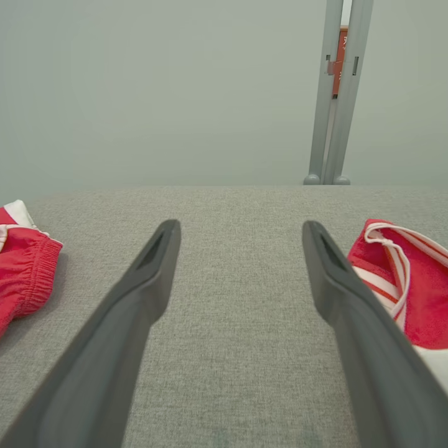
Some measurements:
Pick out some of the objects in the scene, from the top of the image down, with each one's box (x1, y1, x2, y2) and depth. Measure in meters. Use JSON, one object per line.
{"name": "grey metal frame", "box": [321, 0, 373, 185], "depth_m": 0.591}
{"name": "grey metal frame", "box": [304, 0, 343, 185], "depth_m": 0.589}

